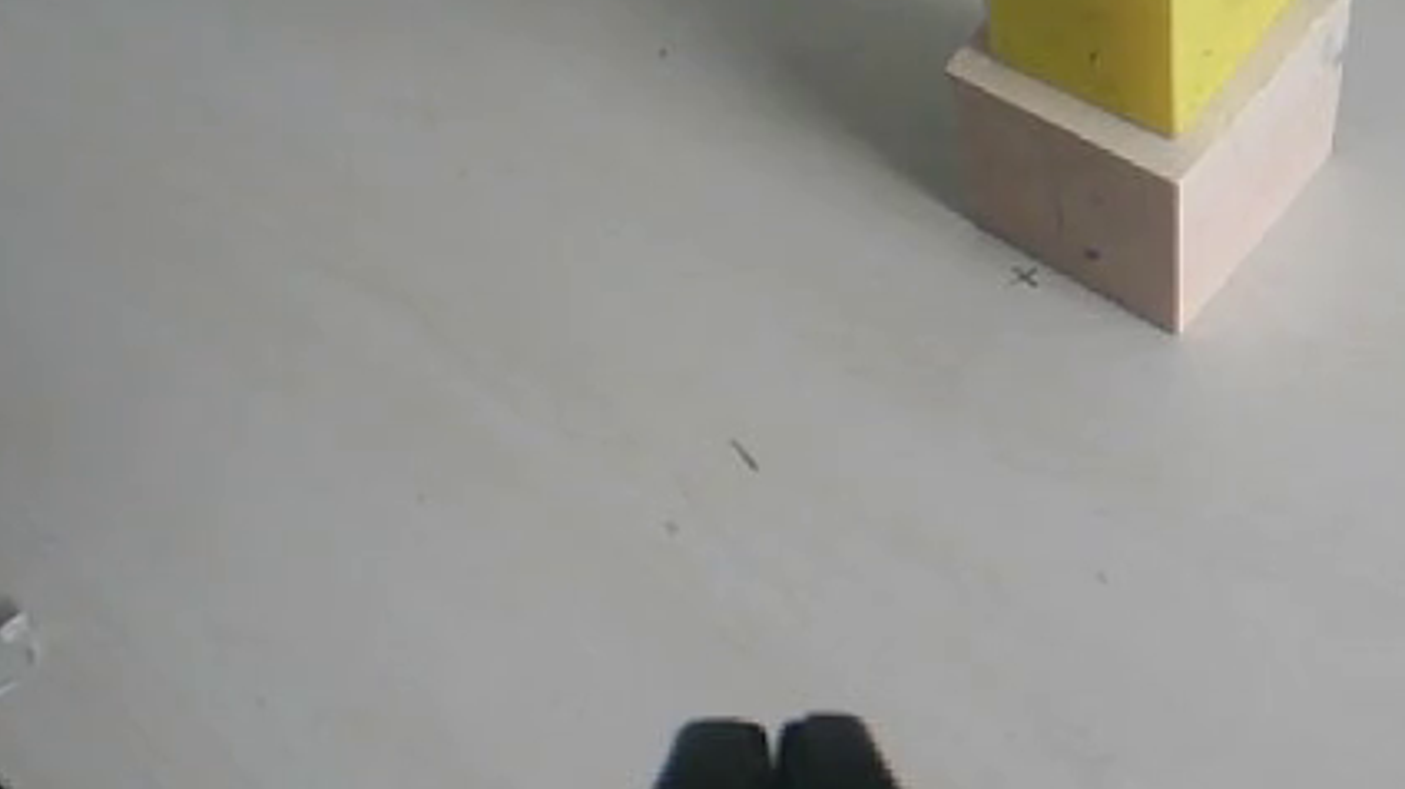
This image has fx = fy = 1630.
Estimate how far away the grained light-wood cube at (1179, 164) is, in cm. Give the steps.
Real size ≈ 11.1 cm
Endpoints: (969, 210), (1332, 132)
Apparent size = √((1332 − 969)² + (210 − 132)²) = 371 px
Distance from the camera = focal length × real size / apparent size = 1630 × 11.1 / 371 = 48.8 cm
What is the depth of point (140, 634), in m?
0.527
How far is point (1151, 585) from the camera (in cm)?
46.1
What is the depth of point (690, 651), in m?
0.482
